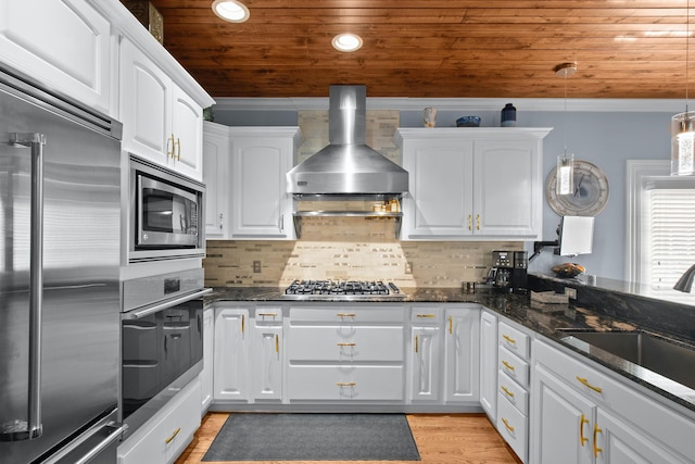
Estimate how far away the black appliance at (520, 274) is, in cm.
318.8
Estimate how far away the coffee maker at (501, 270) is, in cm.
326.0
